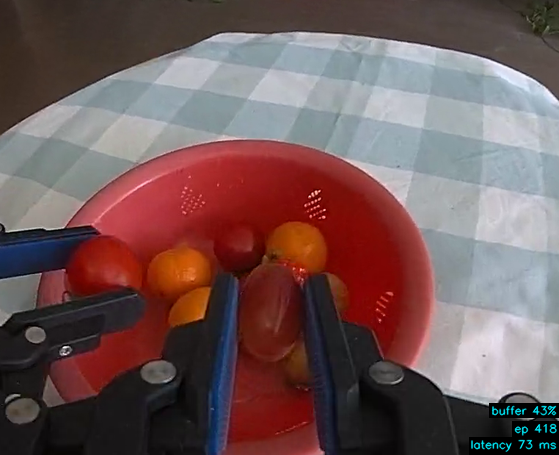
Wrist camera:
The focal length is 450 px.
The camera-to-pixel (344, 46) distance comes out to 45.3 centimetres.
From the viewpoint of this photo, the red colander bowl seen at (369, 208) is 23.5 centimetres away.
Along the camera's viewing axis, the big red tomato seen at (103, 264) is 16.5 centimetres out.
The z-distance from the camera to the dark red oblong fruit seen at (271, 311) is 12.4 centimetres.
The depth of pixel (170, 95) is 42.9 centimetres.
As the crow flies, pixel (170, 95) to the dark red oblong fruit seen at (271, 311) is 35.8 centimetres.
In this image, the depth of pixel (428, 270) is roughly 20.0 centimetres.
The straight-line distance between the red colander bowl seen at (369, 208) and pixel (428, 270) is 5.1 centimetres.
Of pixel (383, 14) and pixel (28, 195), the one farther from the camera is pixel (383, 14).
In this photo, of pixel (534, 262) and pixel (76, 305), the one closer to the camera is pixel (76, 305).
